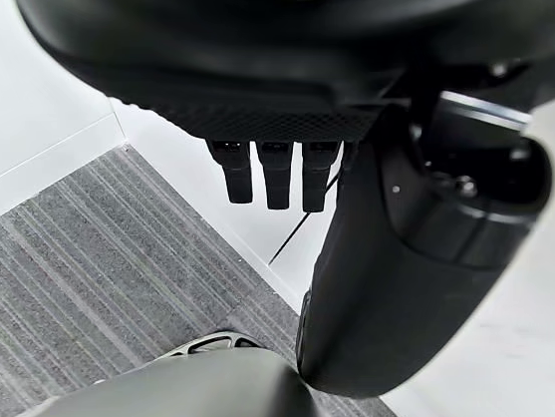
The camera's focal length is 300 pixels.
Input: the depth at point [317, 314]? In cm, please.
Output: 6.2 centimetres
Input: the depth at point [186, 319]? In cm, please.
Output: 57.7 centimetres
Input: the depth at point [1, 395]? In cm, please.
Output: 48.6 centimetres
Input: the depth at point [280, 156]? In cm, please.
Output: 11.9 centimetres
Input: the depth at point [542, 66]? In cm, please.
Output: 4.4 centimetres
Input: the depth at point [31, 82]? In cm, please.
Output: 45.3 centimetres
